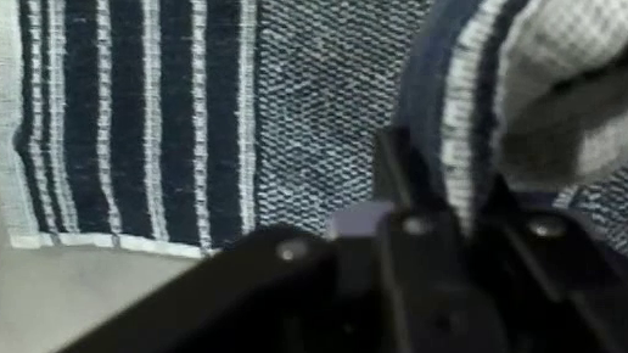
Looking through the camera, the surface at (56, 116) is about 37.2 cm away.
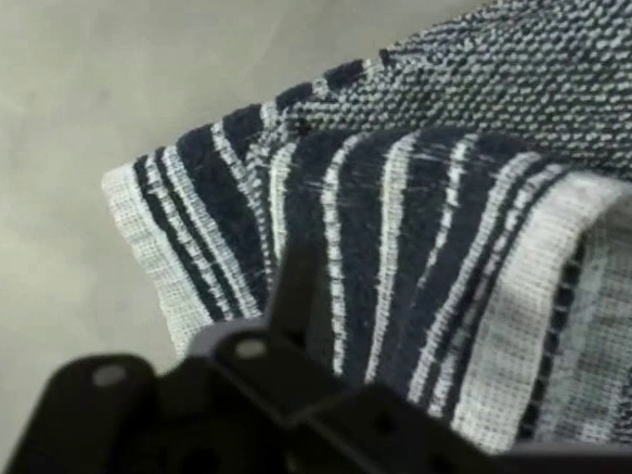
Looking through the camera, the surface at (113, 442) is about 10.0 cm away.
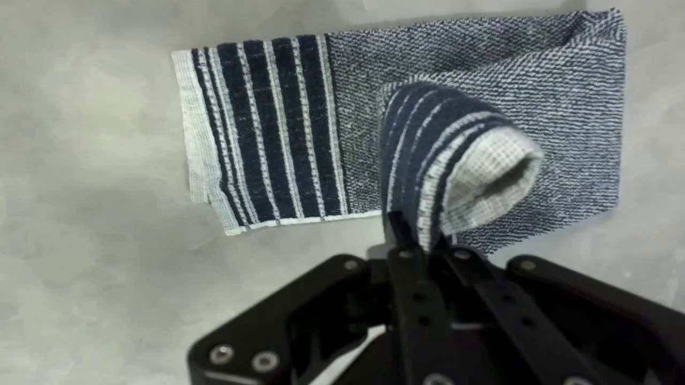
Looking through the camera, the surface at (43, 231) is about 34.9 cm away.
